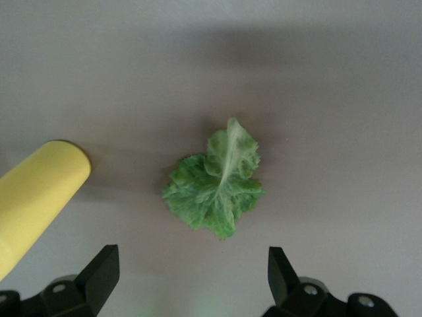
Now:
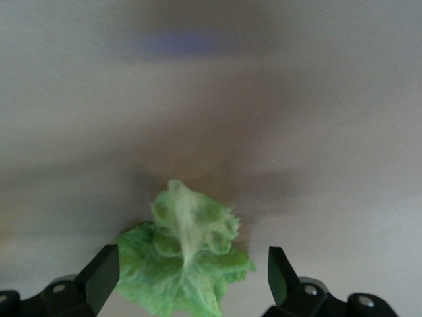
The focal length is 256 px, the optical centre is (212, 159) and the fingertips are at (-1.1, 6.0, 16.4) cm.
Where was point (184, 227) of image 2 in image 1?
[230, 149]
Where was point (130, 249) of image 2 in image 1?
[185, 171]
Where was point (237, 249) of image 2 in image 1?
[254, 181]
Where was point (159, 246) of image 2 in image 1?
[207, 168]
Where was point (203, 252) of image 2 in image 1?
[233, 176]
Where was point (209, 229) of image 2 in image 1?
[243, 157]
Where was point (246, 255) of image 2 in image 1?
[259, 184]
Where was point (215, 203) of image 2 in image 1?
[250, 138]
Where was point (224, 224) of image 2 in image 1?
[251, 157]
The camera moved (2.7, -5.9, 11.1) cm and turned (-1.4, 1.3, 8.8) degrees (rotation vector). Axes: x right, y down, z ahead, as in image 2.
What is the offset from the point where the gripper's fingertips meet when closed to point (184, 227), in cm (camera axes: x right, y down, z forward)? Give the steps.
In image 1: (230, 149)
Lens distortion: small
Without the rotation = (230, 149) rotated by (1.4, -1.3, -8.8) degrees = (222, 141)
Parallax in y = 141 - 227 = -86 px
Pixels from centre = 141 - 159 = -18 px
Depth = (focal length × move down - pixels from centre × move ahead) / parallax = (256 × (-5.9) - (-18) × 11.1) / (-86) = (-1510.4 - (-199.8)) / (-86) = -1310.6 / (-86) = 15.2 cm
Right of the camera = (x - centre x) × depth / focal length = (184 - 212) × 15.2 / 256 = -1.7 cm
Down from the camera = (y - centre y) × depth / focal length = (227 - 159) × 15.2 / 256 = 4.0 cm
Offset = (right, down, depth) - fingertips = (-1.7, 4.0, 15.2) - (-1.1, 6.0, 16.4) = (-0.6, -2.0, -1.2) cm
Between the fingers? no
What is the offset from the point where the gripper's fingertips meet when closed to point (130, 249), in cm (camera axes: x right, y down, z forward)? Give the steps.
In image 1: (185, 171)
Lens distortion: small
Without the rotation = (185, 171) rotated by (1.4, -1.3, -8.8) degrees = (181, 169)
Parallax in y = 169 - 249 = -80 px
Pixels from centre = 169 - 159 = 10 px
Depth = (focal length × move down - pixels from centre × move ahead) / parallax = (256 × (-5.9) - 10 × 11.1) / (-80) = (-1510.4 - 111) / (-80) = -1621.4 / (-80) = 20.3 cm
Right of the camera = (x - centre x) × depth / focal length = (130 - 212) × 20.3 / 256 = -6.5 cm
Down from the camera = (y - centre y) × depth / focal length = (249 - 159) × 20.3 / 256 = 7.1 cm
Offset = (right, down, depth) - fingertips = (-6.5, 7.1, 20.3) - (-1.1, 6.0, 16.4) = (-5.4, 1.1, 3.9) cm
Between the fingers? no
